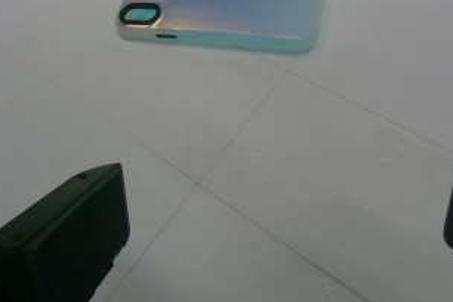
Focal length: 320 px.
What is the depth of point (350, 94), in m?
0.198
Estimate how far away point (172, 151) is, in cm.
19.6
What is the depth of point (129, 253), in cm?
17.5
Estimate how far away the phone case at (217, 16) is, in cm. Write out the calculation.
True size ≈ 14.5 cm
Edge pixels: (117, 16), (320, 16)
Size in pixels = 320 − 117 = 203 px
Depth = focal length × true size / size in pixels = 320 × 14.5 / 203 = 22.9 cm
